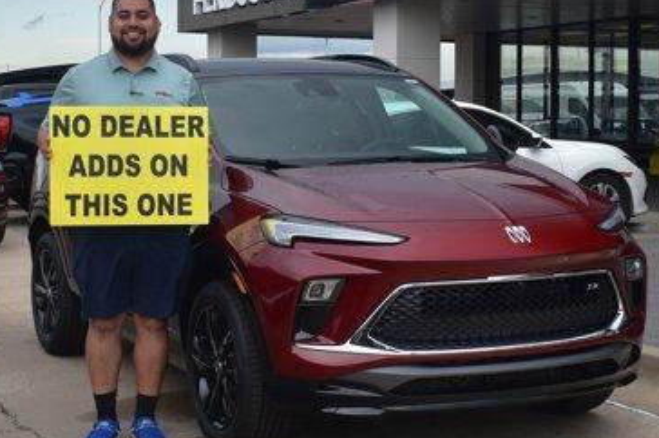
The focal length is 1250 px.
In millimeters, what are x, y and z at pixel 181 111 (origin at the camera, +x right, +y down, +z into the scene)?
(-636, -465, 5399)

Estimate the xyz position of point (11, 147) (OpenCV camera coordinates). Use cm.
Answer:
(-408, -92, 1610)

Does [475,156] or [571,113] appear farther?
[571,113]

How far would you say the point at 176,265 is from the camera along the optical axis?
543 centimetres

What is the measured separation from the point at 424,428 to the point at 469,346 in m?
1.01

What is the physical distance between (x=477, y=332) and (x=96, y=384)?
1751 millimetres

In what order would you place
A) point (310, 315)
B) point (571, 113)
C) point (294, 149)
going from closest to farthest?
point (310, 315), point (294, 149), point (571, 113)

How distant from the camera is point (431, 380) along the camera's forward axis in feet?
15.9

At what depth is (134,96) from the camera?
5437 mm

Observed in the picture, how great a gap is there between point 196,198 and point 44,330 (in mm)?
2799

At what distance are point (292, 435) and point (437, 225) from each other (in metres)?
1.28

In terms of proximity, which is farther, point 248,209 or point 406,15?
point 406,15

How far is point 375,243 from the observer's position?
4.93 metres

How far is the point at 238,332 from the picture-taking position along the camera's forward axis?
5.17 meters

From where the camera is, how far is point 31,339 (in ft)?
27.1

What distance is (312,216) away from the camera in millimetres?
5081

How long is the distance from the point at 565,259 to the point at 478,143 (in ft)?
4.71

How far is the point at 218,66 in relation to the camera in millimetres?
6511

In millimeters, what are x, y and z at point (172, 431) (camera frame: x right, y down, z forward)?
(-731, 994, 5867)

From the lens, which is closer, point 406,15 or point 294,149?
point 294,149

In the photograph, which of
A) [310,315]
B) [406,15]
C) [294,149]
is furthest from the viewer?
[406,15]

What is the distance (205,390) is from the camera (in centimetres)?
556

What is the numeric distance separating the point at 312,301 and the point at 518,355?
2.81 feet
